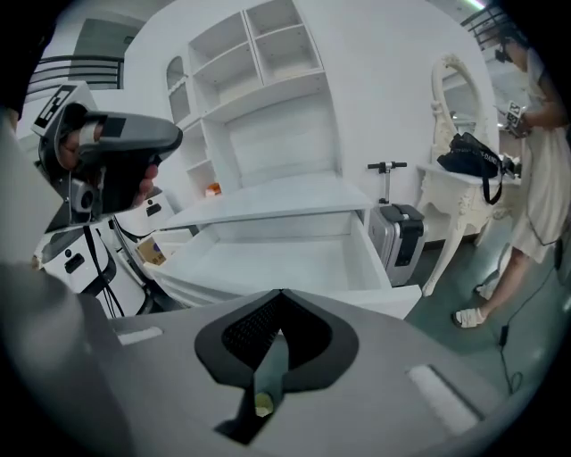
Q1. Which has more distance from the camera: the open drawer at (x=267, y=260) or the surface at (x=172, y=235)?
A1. The surface at (x=172, y=235)

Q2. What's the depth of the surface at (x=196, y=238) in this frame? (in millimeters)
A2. Around 450 millimeters

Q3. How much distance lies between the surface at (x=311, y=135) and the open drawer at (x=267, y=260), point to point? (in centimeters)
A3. Around 76.3 centimeters

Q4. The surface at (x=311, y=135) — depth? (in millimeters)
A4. Around 722 millimeters

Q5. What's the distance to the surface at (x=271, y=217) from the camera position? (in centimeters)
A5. Around 44.3 centimeters

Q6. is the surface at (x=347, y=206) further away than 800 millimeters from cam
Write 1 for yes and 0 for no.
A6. 0

